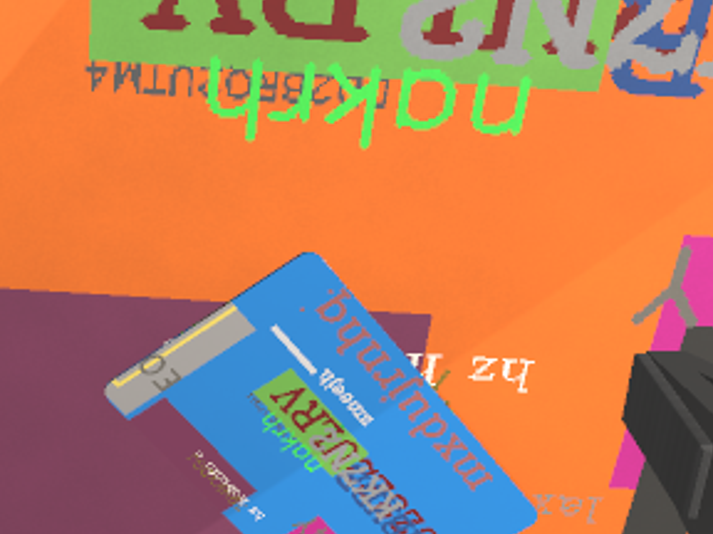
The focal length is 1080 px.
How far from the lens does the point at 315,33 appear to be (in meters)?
0.190

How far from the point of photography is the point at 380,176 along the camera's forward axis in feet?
0.676

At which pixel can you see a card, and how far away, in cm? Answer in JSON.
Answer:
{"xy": [323, 441], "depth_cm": 23.4}

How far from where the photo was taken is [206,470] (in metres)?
0.234

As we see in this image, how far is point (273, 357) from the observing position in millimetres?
222

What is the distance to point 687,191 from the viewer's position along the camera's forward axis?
0.217m
